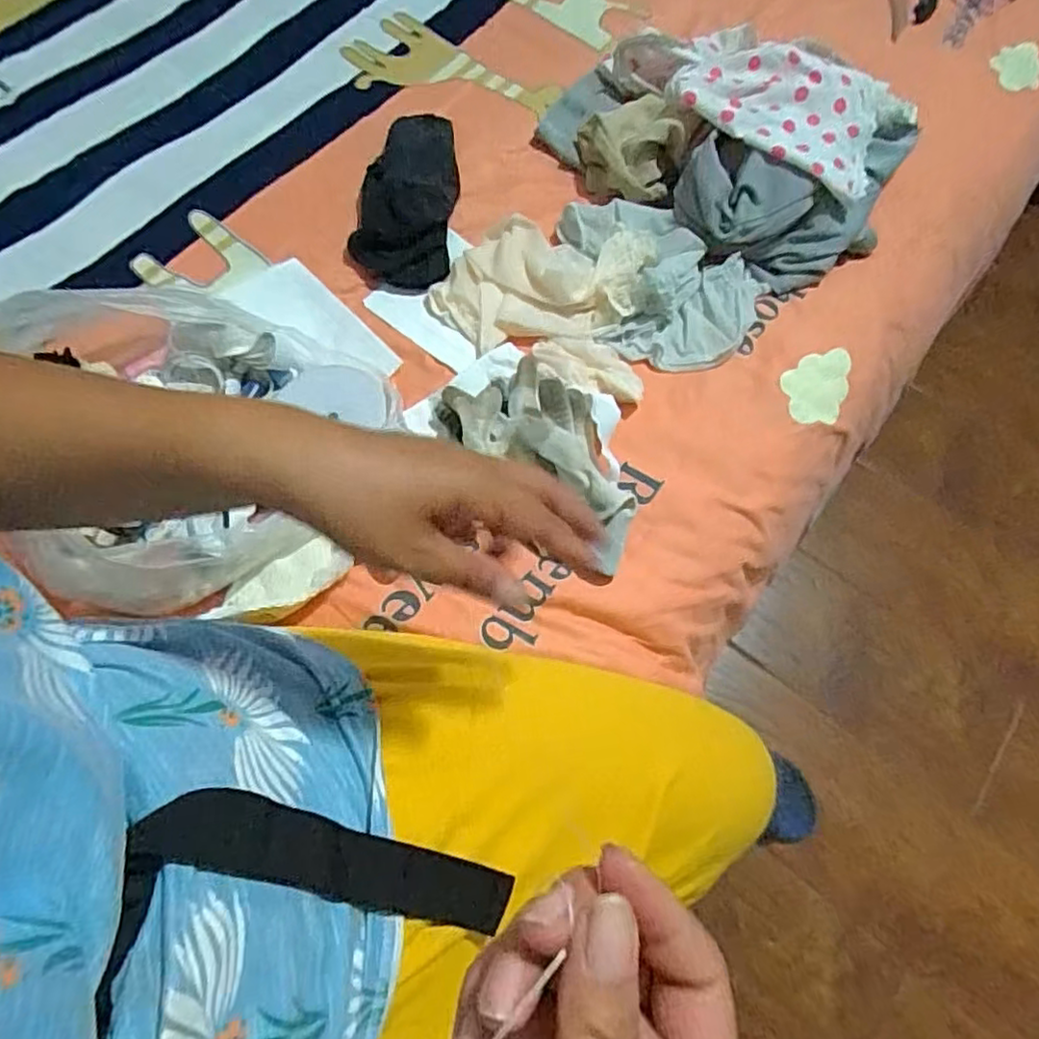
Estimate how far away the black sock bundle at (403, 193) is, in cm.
70.0
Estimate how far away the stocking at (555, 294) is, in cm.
66.3
